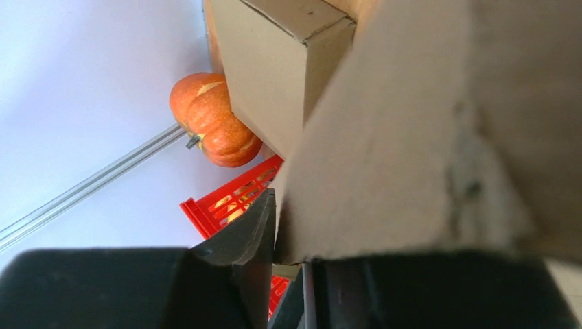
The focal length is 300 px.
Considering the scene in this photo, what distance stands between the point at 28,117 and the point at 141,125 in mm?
247

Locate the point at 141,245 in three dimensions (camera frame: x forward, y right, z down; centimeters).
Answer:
(74.9, -37.6, 21.1)

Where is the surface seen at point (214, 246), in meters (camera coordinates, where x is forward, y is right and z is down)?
(0.078, -0.020, 0.022)

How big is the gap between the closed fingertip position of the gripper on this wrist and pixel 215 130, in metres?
0.45

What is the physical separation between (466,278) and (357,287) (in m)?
0.01

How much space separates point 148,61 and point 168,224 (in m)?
0.41

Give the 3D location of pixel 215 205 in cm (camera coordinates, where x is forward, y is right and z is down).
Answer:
(50.5, -12.4, 7.3)

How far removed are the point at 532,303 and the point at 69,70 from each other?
2.056 feet

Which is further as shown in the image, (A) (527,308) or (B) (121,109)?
(B) (121,109)

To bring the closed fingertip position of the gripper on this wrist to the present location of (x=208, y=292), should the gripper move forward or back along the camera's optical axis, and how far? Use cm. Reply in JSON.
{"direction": "back", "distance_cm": 10.4}

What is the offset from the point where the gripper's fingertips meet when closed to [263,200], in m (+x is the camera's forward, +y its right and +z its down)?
(-0.024, -0.005, -0.002)

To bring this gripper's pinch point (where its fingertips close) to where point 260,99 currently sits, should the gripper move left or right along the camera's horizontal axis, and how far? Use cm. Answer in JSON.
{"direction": "left", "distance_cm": 3.4}

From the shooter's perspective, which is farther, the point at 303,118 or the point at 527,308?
the point at 303,118

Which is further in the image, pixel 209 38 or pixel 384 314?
pixel 209 38

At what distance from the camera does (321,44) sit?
284 mm

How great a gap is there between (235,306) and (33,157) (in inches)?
28.59

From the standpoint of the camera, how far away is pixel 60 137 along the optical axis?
58.9 cm

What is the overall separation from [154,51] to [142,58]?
2.7 cm

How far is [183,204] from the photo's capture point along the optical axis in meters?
0.48

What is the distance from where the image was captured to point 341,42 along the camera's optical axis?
0.973 ft

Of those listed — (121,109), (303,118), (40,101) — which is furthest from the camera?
(121,109)

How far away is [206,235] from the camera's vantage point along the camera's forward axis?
18.46 inches

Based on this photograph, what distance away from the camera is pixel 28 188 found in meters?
0.64

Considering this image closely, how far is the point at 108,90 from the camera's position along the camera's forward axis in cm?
57.6

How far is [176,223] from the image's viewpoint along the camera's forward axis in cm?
78.0

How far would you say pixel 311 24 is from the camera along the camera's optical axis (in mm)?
287

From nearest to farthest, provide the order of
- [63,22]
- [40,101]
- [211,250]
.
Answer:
[211,250], [63,22], [40,101]
